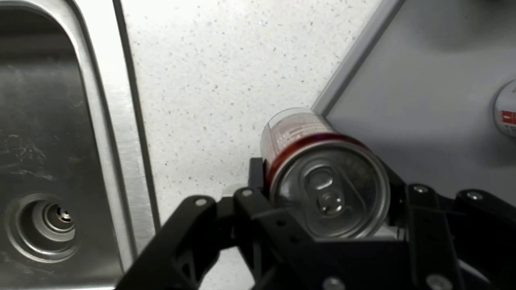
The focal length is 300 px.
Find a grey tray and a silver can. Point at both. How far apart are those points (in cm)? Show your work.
Grey tray: at (427, 69), depth: about 28.0 cm
Silver can: at (327, 180), depth: about 14.6 cm
Offset in the image plane: about 15.4 cm
Depth offset = 28.0 - 14.6 = 13.4 cm
Total distance = sqrt(offset in the image plane^2 + depth offset^2) = sqrt(15.4^2 + 13.4^2) = 20.4 cm
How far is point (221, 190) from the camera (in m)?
0.302
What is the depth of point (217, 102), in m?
0.282
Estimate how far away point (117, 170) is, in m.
0.289
